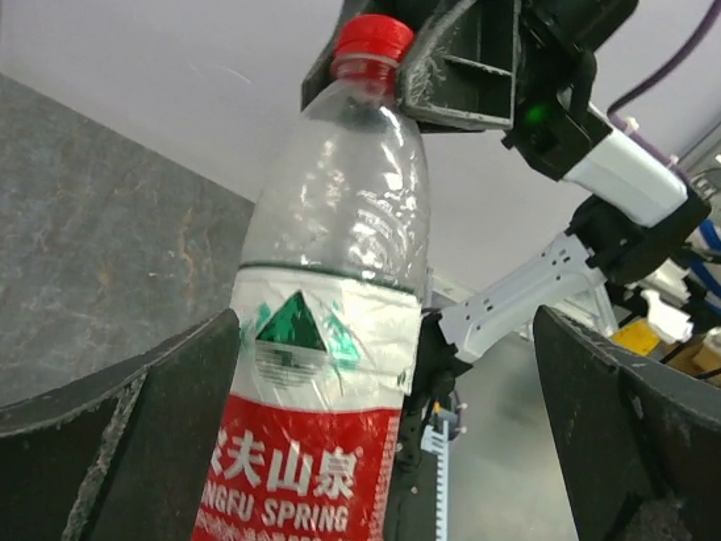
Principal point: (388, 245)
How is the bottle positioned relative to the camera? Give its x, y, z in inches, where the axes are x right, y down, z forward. (-0.6, 0.4, 6.0)
